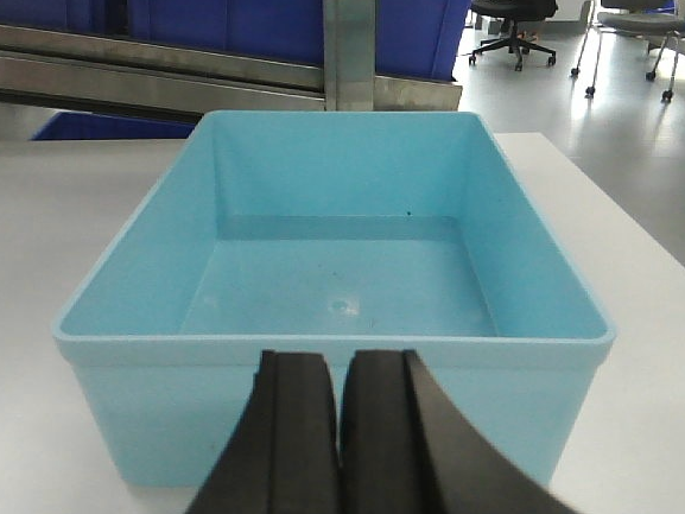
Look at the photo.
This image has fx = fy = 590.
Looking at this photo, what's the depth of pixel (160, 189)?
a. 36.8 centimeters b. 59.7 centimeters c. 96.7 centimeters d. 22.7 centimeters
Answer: a.
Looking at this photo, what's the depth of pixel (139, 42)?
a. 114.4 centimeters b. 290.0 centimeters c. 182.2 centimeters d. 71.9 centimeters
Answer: d.
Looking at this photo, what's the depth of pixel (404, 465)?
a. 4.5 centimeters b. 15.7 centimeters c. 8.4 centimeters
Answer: c.
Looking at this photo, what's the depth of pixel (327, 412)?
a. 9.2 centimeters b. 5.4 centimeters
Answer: a.
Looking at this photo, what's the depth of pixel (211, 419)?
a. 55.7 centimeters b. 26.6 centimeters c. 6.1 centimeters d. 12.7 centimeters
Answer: b.
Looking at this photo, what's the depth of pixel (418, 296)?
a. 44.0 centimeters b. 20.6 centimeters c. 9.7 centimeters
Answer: a.
